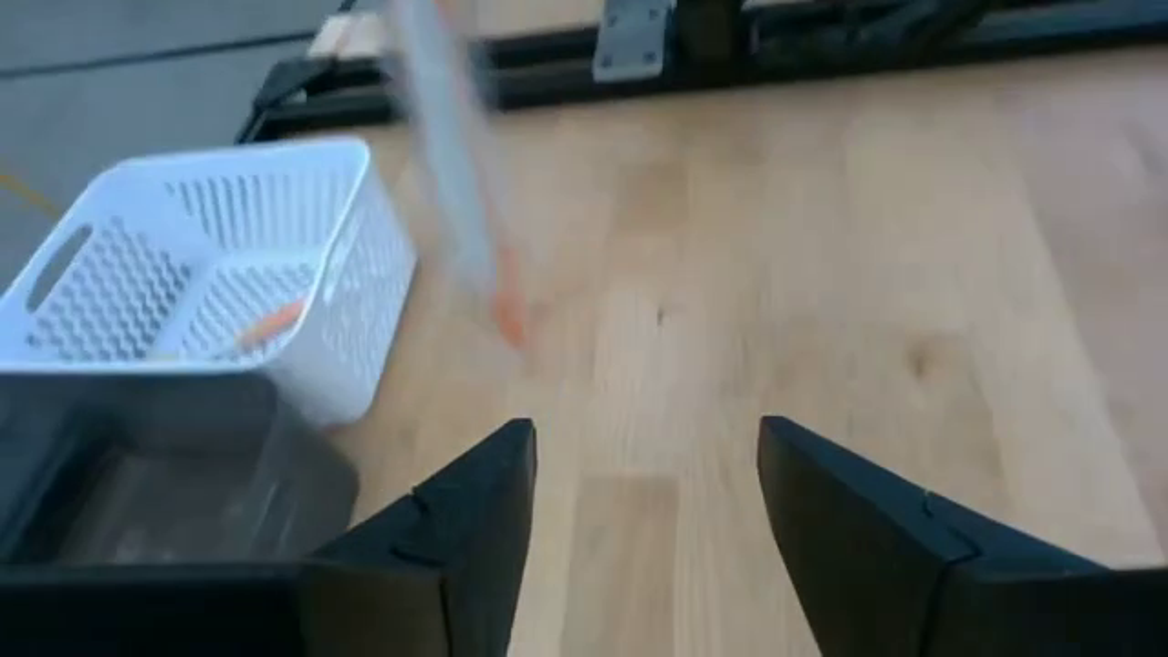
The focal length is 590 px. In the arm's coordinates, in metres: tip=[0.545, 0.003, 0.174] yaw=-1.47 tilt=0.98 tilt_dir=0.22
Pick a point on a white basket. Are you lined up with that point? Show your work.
White basket: pixel (225, 234)
Where the gripper would land, going straight down: (690, 616)
Error right in the picture ≈ -0.293 m
Error up in the picture ≈ 0.245 m
Picture right, in the arm's axes = (cos(yaw), sin(yaw)) = (cos(-1.47), sin(-1.47)) = (0.101, -0.995)
Picture up, in the arm's axes = (-sin(yaw), cos(yaw)) = (0.995, 0.101)
Move = error right × picture right + error up × picture up = -0.293 × (0.101, -0.995) + 0.245 × (0.995, 0.101) = (0.214, 0.316) m
New position = tip + move = (0.545, 0.003) + (0.214, 0.316) = (0.759, 0.319) m
Length of the move = √(0.214² + 0.316²) = 0.382 m
Lined up (within 0.02 m)? 0.382 ≥ 0.02, so no
